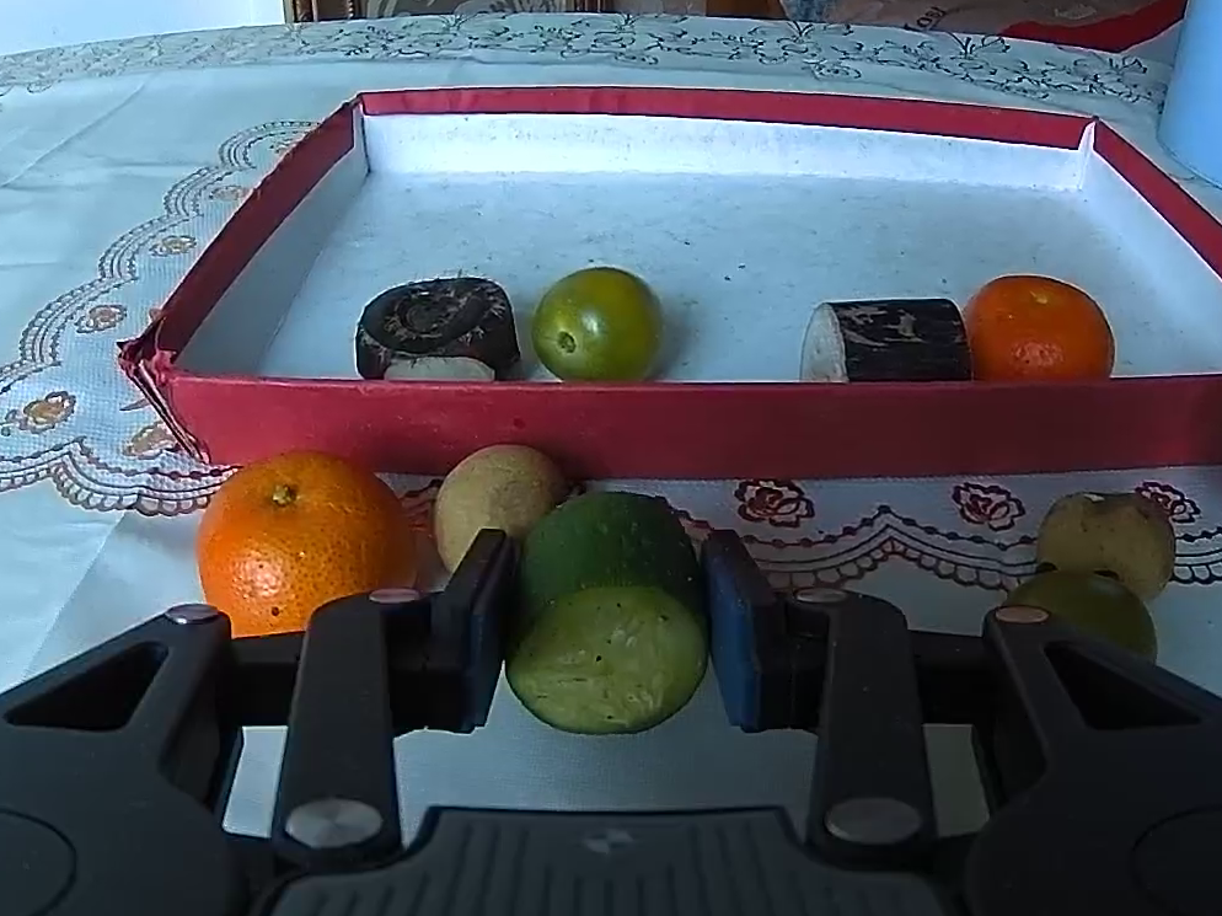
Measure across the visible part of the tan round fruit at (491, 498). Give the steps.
Physical span ≈ 2.7 cm
Opposite edges: (434, 525), (557, 467)
Apparent span = sqrt((557 - 434)^2 + (525 - 467)^2) = 136 px
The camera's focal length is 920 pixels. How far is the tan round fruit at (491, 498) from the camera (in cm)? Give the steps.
Distance from the camera = focal length * physical span / apparent span = 920 * 2.7 / 136 = 18.3 cm
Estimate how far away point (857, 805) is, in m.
0.062
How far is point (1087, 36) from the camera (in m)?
1.174
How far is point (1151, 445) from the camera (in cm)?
20.7
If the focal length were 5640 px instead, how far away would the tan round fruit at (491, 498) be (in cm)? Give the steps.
Distance from the camera = focal length * physical span / apparent span = 5640 * 2.7 / 136 = 112.0 cm
